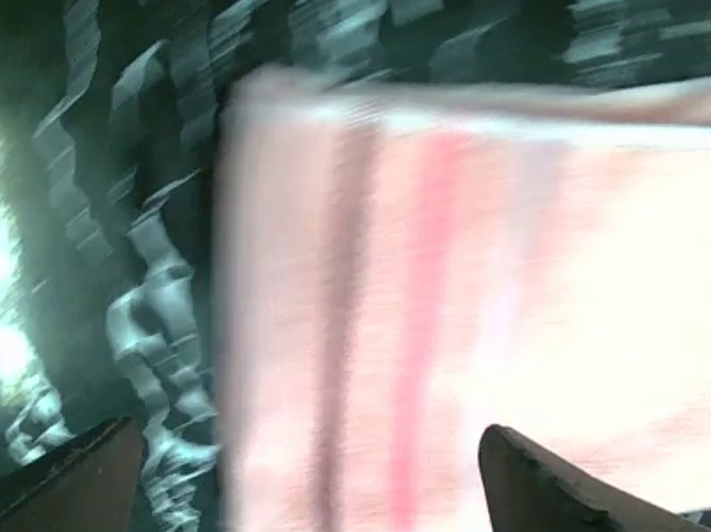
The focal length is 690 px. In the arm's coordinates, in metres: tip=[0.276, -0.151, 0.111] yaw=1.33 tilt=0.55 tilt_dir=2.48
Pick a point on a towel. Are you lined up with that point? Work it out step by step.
Towel: pixel (630, 278)
Where the gripper would land: (247, 318)
Offset right in the picture ≈ 0.140 m
Offset up in the picture ≈ 0.009 m
Picture right, in the arm's axes = (cos(yaw), sin(yaw)) = (cos(1.33), sin(1.33)) = (0.238, 0.971)
Picture up, in the arm's axes = (-sin(yaw), cos(yaw)) = (-0.971, 0.238)
Move = offset right · picture right + offset up · picture up = 0.140 · (0.238, 0.971) + 0.009 · (-0.971, 0.238) = (0.025, 0.138) m
New position = tip + move = (0.276, -0.151) + (0.025, 0.138) = (0.301, -0.013) m
Length of the move = √(0.025² + 0.138²) = 0.140 m
Lined up (within 0.02 m)? 0.140 ≥ 0.02, so no
